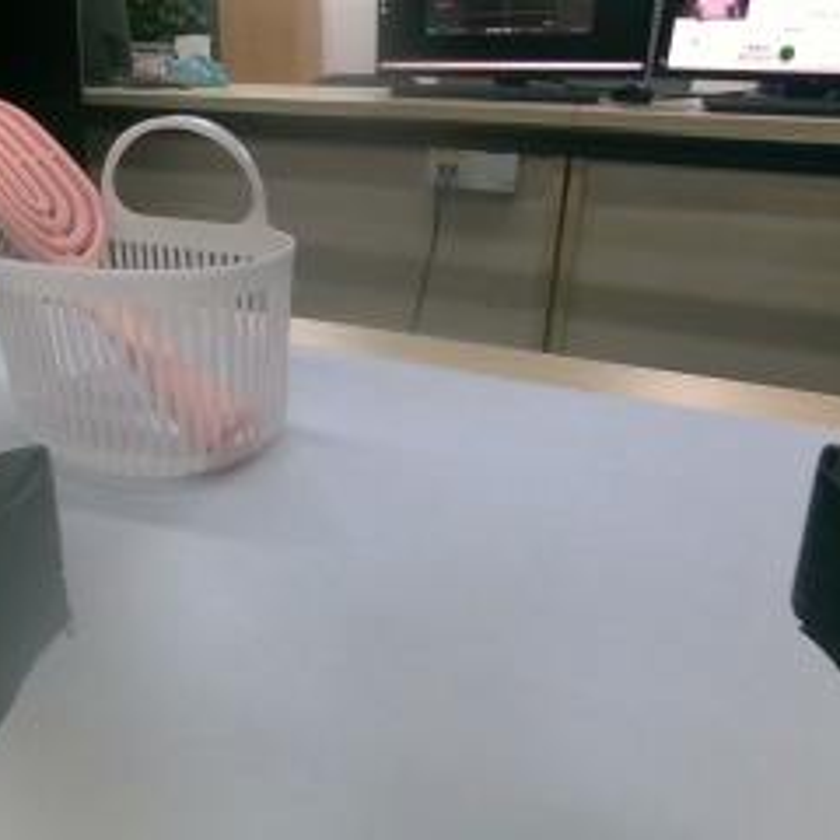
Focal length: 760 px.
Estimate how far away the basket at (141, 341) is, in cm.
31.8
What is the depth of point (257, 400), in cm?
33.2
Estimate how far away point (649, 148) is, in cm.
132.2
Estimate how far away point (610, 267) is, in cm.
147.0
